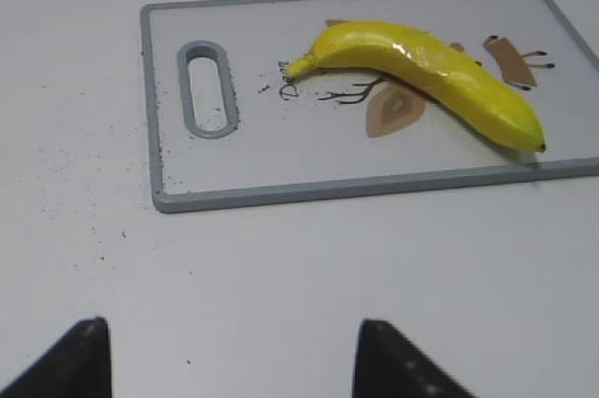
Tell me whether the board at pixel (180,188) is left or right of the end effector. left
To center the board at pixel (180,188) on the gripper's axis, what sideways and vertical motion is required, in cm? left: 3.2, down: 6.6
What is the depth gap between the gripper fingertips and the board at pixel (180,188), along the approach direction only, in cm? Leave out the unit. 29.6
